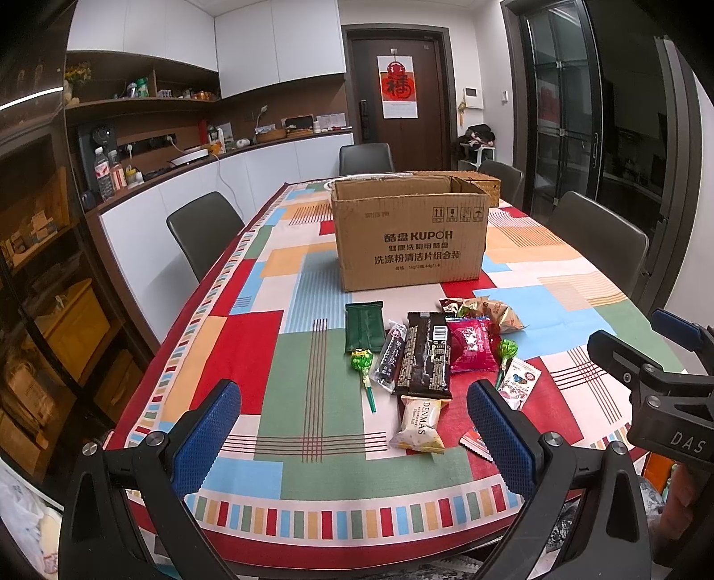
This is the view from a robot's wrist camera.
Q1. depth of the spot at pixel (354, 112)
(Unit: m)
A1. 1.973 meters

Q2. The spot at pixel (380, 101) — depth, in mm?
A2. 2044 millimeters

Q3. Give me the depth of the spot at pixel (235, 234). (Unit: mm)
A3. 1054 millimeters

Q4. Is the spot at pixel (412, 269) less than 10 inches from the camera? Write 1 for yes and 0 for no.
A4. 0

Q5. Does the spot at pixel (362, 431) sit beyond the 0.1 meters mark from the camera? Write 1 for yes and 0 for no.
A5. 1

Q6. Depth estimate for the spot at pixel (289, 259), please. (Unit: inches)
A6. 22.1 inches

